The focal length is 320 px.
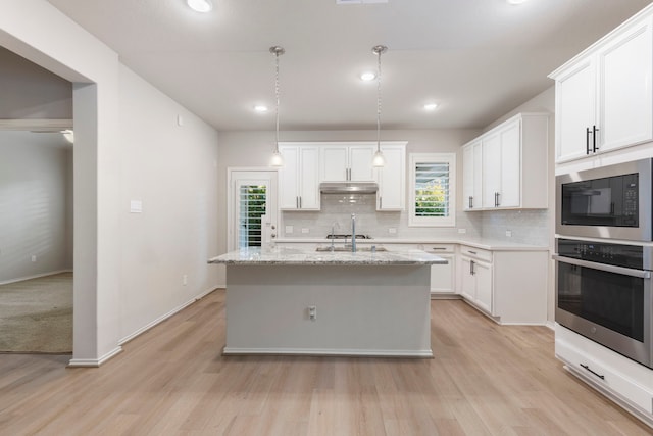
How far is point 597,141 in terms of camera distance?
224 cm

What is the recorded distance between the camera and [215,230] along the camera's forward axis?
5.48m

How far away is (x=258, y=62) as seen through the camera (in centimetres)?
306

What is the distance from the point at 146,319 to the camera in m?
3.54

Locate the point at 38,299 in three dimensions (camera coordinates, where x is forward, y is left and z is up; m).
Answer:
(4.81, 4.32, -1.22)

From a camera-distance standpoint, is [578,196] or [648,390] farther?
[578,196]

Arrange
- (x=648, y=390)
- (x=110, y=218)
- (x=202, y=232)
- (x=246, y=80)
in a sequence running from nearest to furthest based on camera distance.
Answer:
(x=648, y=390)
(x=110, y=218)
(x=246, y=80)
(x=202, y=232)

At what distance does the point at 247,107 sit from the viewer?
4.34 metres

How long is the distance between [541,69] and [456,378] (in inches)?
121

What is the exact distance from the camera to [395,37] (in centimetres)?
263

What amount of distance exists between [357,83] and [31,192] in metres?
7.03

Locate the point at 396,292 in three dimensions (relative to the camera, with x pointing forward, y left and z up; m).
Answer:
(2.89, -0.63, -0.67)

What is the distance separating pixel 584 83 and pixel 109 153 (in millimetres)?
3871

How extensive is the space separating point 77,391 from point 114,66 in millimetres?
2690

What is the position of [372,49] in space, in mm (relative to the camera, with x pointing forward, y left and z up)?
(2807, -406, 1474)

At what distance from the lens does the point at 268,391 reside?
2.31m

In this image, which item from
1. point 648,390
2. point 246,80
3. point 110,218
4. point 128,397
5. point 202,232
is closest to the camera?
point 648,390

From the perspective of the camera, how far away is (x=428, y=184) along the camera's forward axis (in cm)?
543

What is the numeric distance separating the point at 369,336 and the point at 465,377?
82 cm

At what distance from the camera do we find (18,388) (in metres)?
2.34

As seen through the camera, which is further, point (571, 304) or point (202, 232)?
point (202, 232)

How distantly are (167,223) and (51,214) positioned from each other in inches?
192

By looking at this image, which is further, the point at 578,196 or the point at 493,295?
the point at 493,295
